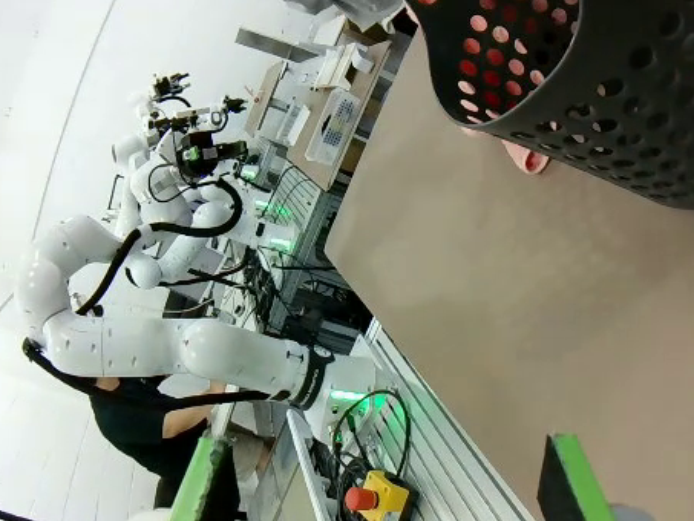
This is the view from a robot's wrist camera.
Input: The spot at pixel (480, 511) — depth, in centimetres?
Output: Its depth is about 69.0 cm.
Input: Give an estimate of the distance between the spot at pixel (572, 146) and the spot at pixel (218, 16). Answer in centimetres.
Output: My estimate is 402.3 cm.
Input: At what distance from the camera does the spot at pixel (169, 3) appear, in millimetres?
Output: The camera is 3655 mm from the spot at pixel (169, 3).
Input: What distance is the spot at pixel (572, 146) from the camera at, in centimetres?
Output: Somewhere near 30.6 cm.
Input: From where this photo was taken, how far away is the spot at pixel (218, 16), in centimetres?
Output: 376.7 cm, roughly.
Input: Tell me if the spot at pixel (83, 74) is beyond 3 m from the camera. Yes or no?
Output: Yes
